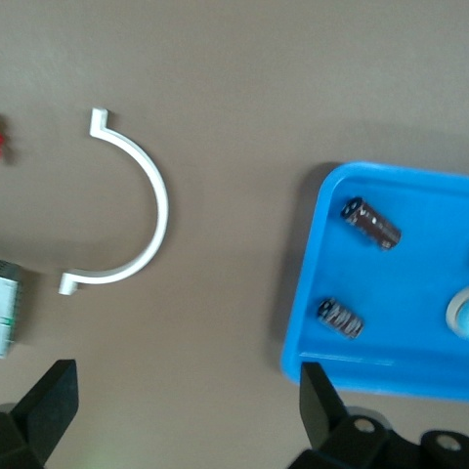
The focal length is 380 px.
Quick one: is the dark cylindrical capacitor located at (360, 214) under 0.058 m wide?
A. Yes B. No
A.
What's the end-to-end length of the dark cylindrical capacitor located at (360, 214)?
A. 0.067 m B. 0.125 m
A.
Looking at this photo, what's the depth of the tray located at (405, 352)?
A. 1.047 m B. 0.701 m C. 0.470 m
C.
